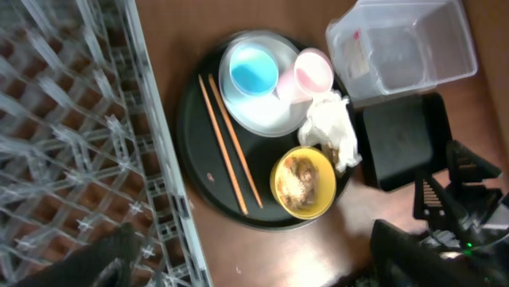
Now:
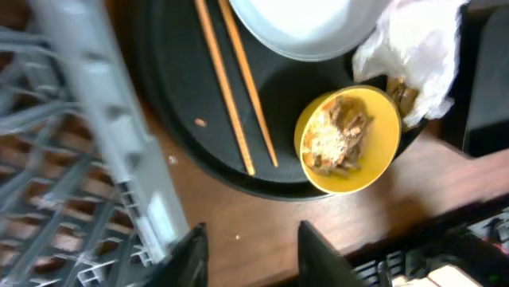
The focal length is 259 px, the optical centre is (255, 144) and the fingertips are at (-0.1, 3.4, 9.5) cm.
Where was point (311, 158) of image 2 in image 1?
[284, 199]
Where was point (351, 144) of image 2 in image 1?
[308, 187]
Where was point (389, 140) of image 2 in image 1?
[329, 181]
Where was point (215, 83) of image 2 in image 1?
[219, 152]
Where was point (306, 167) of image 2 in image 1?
[282, 204]
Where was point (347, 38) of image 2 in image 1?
[293, 124]
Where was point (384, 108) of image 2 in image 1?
[322, 161]
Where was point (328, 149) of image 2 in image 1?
[294, 192]
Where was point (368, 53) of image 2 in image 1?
[306, 132]
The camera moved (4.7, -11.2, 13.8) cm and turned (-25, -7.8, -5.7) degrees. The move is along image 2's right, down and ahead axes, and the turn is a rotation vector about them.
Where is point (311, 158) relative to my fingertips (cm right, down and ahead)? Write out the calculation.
In image 1: (284, 199)
Lens distortion: small
Corrected for the turn = (284, 199) rotated by (25, 7.8, 5.7) degrees = (321, 89)
Disparity in y = 89 − 158 = -69 px
Pixels from centre = 89 − 144 = -55 px
Depth = (focal length × move down − pixels from centre × move ahead) / disparity = (259 × (-11.2) − (-55) × 13.8) / (-69) = (-2900.8 − (-759)) / (-69) = -2141.8 / (-69) = 31.0 cm
Right of the camera = (x − centre x) × depth / focal length = (311 − 255) × 31.0 / 259 = 6.7 cm
Down from the camera = (y − centre y) × depth / focal length = (158 − 144) × 31.0 / 259 = 1.7 cm
Offset = (right, down, depth) − fingertips = (6.7, 1.7, 31.0) − (-0.1, 3.4, 9.5) = (6.8, -1.7, 21.5) cm
Between the fingers? no
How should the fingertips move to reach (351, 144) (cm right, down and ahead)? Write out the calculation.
In image 1: (308, 187)
Lens distortion: small
Corrected for the turn = (308, 187) rotated by (25, 7.8, 5.7) degrees = (349, 79)
Disparity in y = 79 − 144 = -65 px
Pixels from centre = 79 − 144 = -65 px
Depth = (focal length × move down − pixels from centre × move ahead) / disparity = (259 × (-11.2) − (-65) × 13.8) / (-65) = (-2900.8 − (-897)) / (-65) = -2003.8 / (-65) = 30.8 cm
Right of the camera ≈ 11.6 cm
Down from the camera ≈ 0.1 cm
Offset = (right, down, depth) − fingertips = (11.6, 0.1, 30.8) − (-0.1, 3.4, 9.5) = (11.7, -3.3, 21.3) cm
Between the fingers? no
